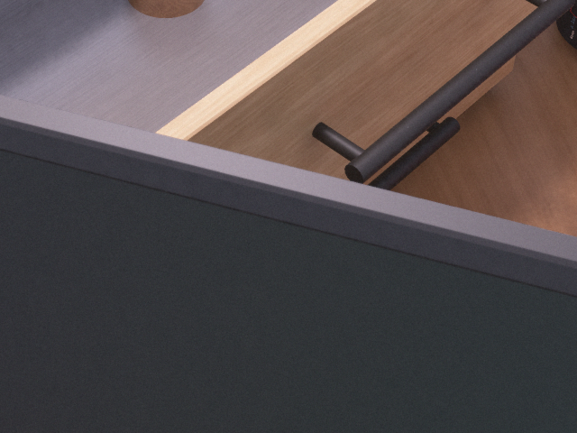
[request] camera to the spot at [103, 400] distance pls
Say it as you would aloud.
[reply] thirty-four centimetres
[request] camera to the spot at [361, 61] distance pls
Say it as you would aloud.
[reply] fifty-eight centimetres
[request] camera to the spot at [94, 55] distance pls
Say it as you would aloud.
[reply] sixty-nine centimetres
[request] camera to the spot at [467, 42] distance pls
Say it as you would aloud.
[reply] sixty-six centimetres
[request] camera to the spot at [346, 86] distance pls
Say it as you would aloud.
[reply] fifty-eight centimetres
